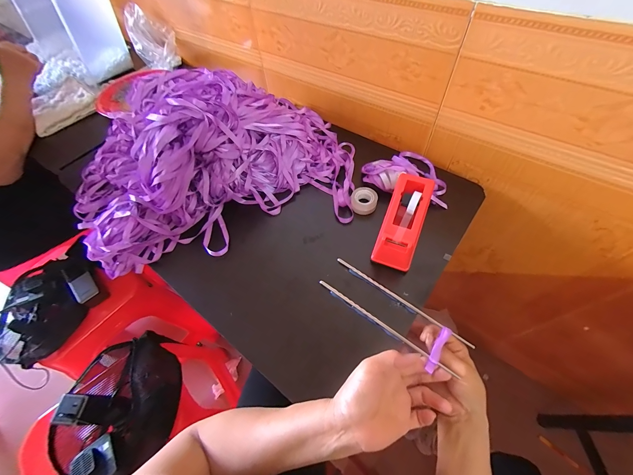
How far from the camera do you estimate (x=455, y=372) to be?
13.80 inches

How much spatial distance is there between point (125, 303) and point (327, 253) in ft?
2.24

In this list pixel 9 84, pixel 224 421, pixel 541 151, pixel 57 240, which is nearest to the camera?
pixel 224 421

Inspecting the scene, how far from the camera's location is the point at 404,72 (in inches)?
19.40

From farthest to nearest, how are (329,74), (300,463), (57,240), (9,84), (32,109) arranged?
(57,240) > (32,109) > (9,84) > (329,74) > (300,463)

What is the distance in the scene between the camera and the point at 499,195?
53.8 cm

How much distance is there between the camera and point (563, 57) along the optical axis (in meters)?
0.35

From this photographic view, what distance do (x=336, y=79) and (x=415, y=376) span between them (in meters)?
0.59

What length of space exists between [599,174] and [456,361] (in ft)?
1.22

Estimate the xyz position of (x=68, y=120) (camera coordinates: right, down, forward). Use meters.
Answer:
(-0.739, -0.350, 0.799)

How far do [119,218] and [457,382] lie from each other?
59.2 cm

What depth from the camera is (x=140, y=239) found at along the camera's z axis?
0.49 meters

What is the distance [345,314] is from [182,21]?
989mm

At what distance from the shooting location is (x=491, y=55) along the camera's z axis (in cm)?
39.7

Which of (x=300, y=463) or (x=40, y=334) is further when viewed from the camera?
(x=40, y=334)

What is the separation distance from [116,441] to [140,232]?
1.448 feet

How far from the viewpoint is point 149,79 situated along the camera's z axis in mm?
501

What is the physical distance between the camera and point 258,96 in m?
0.56

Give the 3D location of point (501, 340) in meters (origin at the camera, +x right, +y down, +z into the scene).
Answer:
(0.653, 0.363, 0.945)

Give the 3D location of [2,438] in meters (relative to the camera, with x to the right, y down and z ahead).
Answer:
(-1.389, 0.890, 1.188)

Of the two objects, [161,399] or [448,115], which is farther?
[161,399]

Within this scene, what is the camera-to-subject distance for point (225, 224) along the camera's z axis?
1.683ft

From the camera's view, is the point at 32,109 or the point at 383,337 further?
the point at 32,109
